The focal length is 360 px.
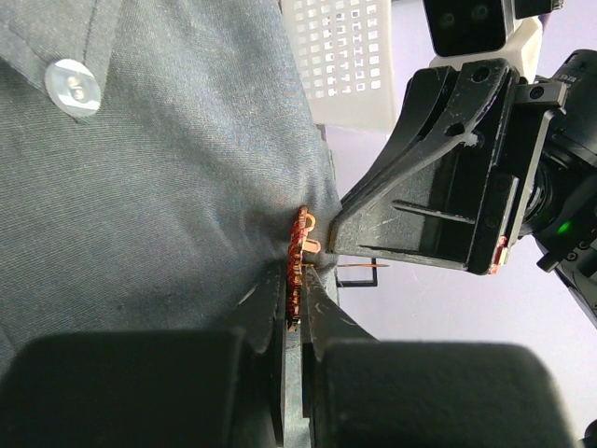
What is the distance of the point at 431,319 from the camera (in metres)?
0.71

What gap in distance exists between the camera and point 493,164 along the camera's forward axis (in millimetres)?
173

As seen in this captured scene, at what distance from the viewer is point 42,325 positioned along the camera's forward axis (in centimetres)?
9.0

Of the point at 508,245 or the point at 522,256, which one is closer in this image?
the point at 508,245

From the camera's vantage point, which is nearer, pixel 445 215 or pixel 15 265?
pixel 15 265

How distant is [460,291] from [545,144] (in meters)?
0.52

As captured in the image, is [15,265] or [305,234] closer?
[15,265]

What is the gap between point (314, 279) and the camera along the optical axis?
12.3 centimetres

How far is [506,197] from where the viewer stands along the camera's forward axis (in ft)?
0.55

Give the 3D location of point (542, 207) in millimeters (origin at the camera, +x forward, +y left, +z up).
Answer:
(225, -152, 12)

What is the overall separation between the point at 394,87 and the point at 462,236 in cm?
19.9

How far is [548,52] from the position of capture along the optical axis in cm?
59.4

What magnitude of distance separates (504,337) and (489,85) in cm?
65.9

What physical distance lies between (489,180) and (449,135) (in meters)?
0.03

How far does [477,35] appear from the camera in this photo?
7.77 inches

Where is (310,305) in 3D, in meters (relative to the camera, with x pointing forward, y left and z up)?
(0.100, -0.003, -0.021)

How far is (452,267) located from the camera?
0.17 meters

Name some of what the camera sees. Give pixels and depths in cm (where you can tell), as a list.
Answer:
- grey shirt [168,205]
- brooch [301,245]: 12.6 cm
- thin pin [363,265]: 68.0 cm
